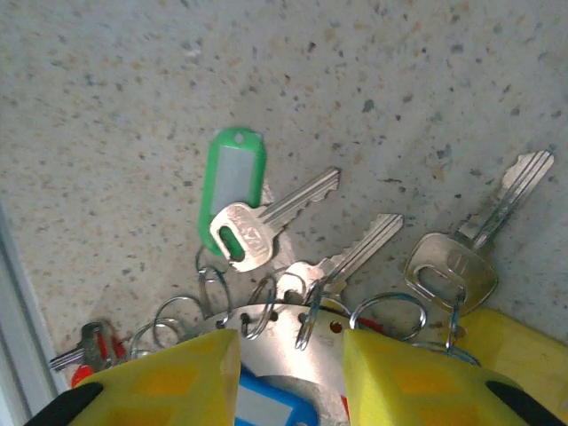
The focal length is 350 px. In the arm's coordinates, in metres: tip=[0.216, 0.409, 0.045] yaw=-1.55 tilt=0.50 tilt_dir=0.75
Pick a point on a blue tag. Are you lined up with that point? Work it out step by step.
Blue tag: pixel (266, 405)
Spot straight below the gripper: (319, 308)
Offset right in the picture ≈ -0.022 m
Offset up in the picture ≈ -0.043 m
Picture right, in the arm's axes = (cos(yaw), sin(yaw)) = (cos(-1.55), sin(-1.55)) = (0.021, -1.000)
Picture up, in the arm's axes = (-sin(yaw), cos(yaw)) = (1.000, 0.021)
Move = offset right × picture right + offset up × picture up = -0.022 × (0.021, -1.000) + (-0.043) × (1.000, 0.021) = (-0.043, 0.021) m
Goal = tip + move = (0.216, 0.409) + (-0.043, 0.021) = (0.173, 0.430) m
Length of the move = √((-0.043)² + 0.021²) = 0.048 m
Lined up (within 0.02 m)? 0.048 ≥ 0.02, so no
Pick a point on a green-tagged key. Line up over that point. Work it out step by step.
Green-tagged key: pixel (232, 192)
Spot straight below the gripper: (319, 308)
Offset right in the picture ≈ -0.033 m
Offset up in the picture ≈ 0.041 m
Picture right, in the arm's axes = (cos(yaw), sin(yaw)) = (cos(-1.55), sin(-1.55)) = (0.021, -1.000)
Picture up, in the arm's axes = (-sin(yaw), cos(yaw)) = (1.000, 0.021)
Move = offset right × picture right + offset up × picture up = -0.033 × (0.021, -1.000) + 0.041 × (1.000, 0.021) = (0.040, 0.034) m
Goal = tip + move = (0.216, 0.409) + (0.040, 0.034) = (0.256, 0.443) m
Length of the move = √(0.040² + 0.034²) = 0.052 m
Lined up before the move (within 0.02 m)? 0.052 ≥ 0.02, so no
